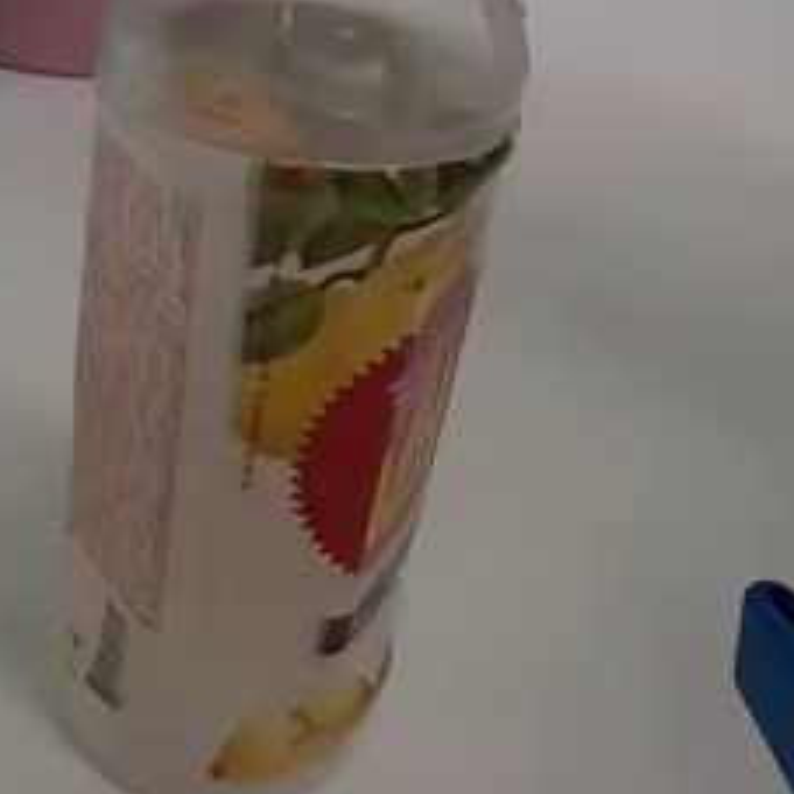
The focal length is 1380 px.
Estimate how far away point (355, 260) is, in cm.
20.2
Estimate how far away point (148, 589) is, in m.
0.24
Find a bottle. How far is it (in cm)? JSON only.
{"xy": [302, 120], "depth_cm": 19.1}
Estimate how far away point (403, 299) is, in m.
0.21
